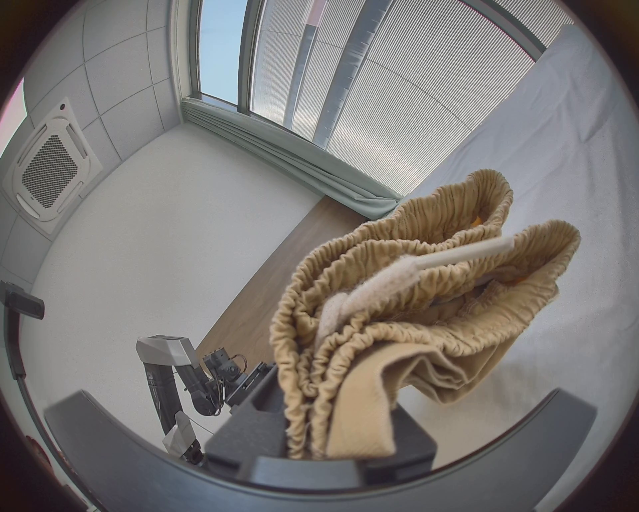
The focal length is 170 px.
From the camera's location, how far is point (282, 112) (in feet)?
3.677

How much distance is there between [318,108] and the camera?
3.207ft

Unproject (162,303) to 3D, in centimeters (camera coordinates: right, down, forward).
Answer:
(-94.4, 28.1, 79.8)

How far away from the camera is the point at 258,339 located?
0.858 metres

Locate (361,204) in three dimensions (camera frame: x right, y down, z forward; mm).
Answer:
(309, -373, 1197)

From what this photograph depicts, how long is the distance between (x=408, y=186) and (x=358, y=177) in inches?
13.89

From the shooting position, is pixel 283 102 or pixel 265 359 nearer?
pixel 265 359

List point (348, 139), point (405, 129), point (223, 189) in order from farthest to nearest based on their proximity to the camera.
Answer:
point (223, 189), point (348, 139), point (405, 129)

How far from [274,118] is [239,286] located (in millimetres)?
1362

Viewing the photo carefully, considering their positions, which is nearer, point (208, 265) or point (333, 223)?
point (208, 265)

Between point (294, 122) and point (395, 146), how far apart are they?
0.801m

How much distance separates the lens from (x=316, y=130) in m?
1.106

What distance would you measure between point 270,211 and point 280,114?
824mm

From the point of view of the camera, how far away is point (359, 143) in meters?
1.027

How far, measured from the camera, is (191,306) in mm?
846

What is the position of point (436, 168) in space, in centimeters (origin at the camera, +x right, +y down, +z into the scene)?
(65.0, -48.3, 77.2)

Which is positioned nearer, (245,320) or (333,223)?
(245,320)

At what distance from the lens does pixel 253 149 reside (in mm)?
1322

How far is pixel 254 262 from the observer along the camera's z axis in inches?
41.62

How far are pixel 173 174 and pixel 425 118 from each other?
1.945m

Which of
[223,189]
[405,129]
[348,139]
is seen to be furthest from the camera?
[223,189]

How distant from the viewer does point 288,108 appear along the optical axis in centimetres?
107.7

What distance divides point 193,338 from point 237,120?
1.669 meters
